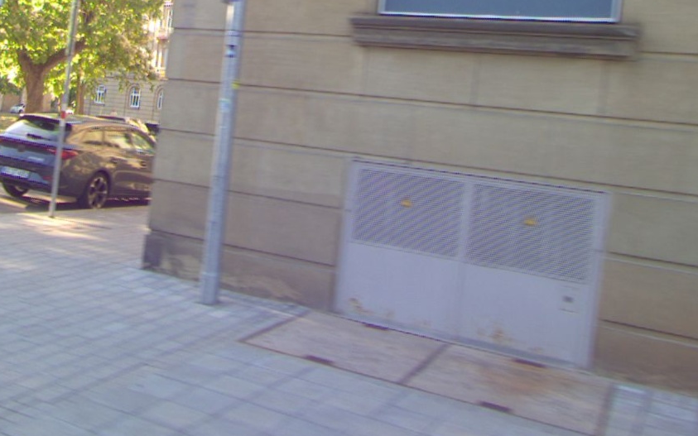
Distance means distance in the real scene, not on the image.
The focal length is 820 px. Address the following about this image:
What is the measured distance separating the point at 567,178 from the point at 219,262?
2666mm

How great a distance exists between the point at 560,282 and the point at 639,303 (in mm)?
514

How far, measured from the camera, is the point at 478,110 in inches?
250

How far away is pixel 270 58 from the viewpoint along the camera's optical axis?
22.6 feet

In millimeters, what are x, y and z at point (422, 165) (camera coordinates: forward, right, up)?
(6507, 549, 404)

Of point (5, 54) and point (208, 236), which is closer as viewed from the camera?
point (208, 236)

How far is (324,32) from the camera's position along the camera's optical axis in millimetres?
6715

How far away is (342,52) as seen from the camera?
6674mm

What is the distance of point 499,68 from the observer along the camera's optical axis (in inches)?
246

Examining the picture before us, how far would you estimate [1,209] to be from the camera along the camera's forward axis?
11.3m

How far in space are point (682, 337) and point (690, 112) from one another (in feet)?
4.74

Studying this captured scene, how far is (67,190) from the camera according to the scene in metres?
12.0

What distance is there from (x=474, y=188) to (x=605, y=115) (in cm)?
104

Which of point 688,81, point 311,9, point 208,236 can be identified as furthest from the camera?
point 208,236

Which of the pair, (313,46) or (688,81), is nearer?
(688,81)

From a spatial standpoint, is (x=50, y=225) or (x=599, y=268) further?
(x=50, y=225)

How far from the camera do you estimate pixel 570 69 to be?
19.9 ft

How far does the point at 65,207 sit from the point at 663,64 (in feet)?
31.7

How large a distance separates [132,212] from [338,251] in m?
6.62

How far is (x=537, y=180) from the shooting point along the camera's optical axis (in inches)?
245

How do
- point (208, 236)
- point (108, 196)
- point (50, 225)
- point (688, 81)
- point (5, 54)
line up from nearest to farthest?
point (688, 81) < point (208, 236) < point (50, 225) < point (108, 196) < point (5, 54)

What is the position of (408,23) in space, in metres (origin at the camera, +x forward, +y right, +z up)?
(6.29, 0.44, 1.43)

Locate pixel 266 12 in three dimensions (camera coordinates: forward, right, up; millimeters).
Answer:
(6887, -714, 1698)
